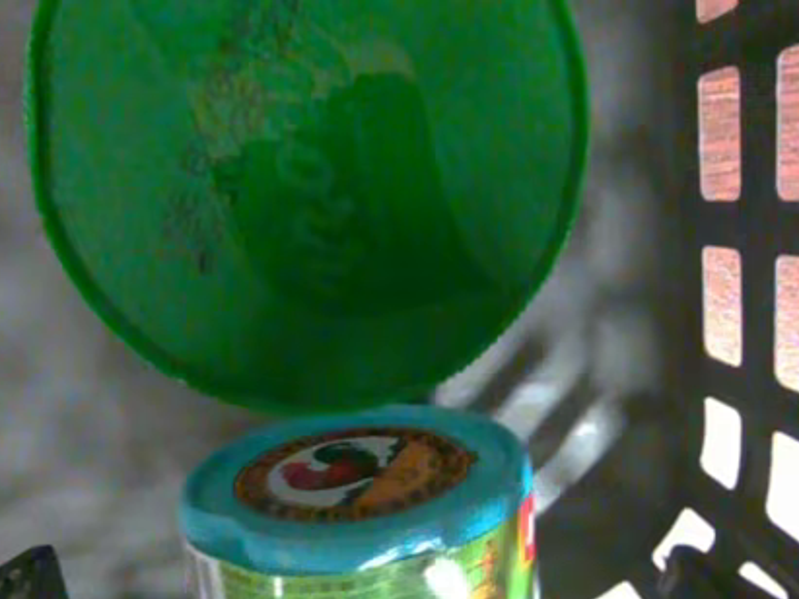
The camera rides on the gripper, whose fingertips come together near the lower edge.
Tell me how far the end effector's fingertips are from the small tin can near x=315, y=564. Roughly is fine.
It's 0.01 meters.

